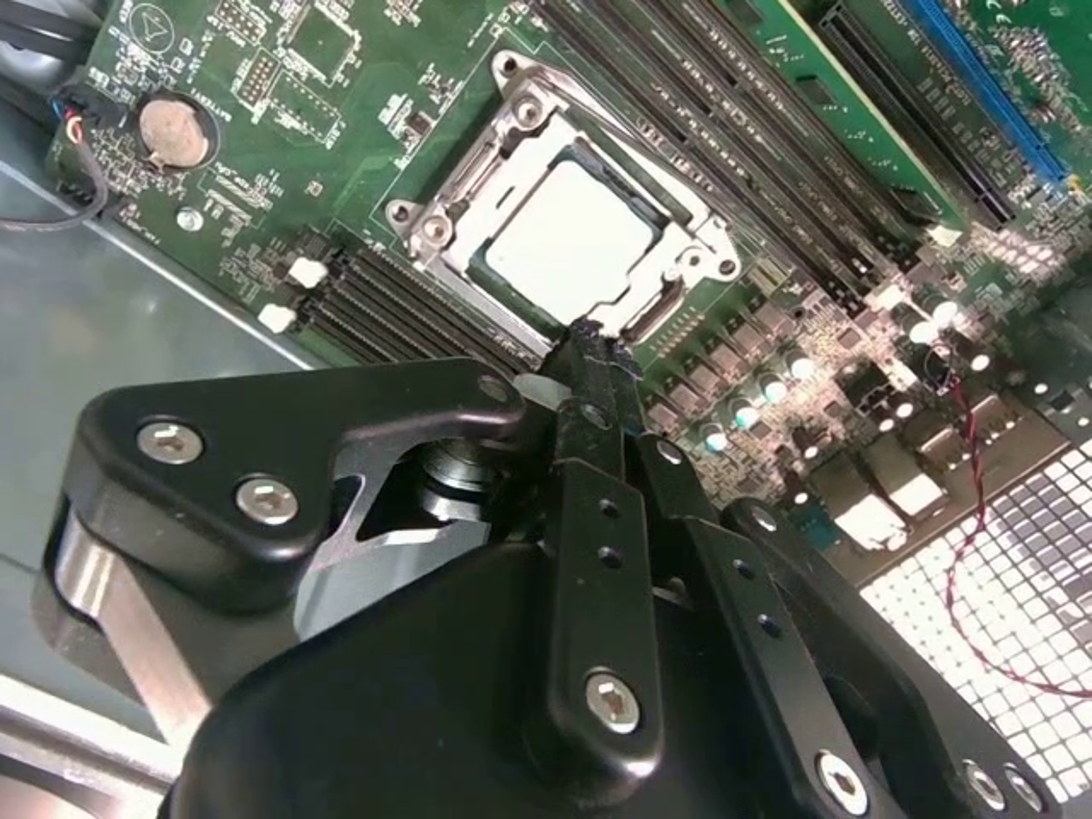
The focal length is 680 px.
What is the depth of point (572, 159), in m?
0.20
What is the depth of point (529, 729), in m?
0.06
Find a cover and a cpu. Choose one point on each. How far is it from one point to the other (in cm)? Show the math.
Cover: at (662, 190), depth ~ 21.3 cm
Cpu: at (567, 229), depth ~ 21.2 cm
Gap in the image plane ~ 3.3 cm
Depth gap = 21.3 - 21.2 = 0.1 cm
Distance = sqrt(gap in the image plane**2 + depth gap**2) = sqrt(3.3**2 + 0.1**2) = 3.3 cm
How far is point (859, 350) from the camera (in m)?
0.24
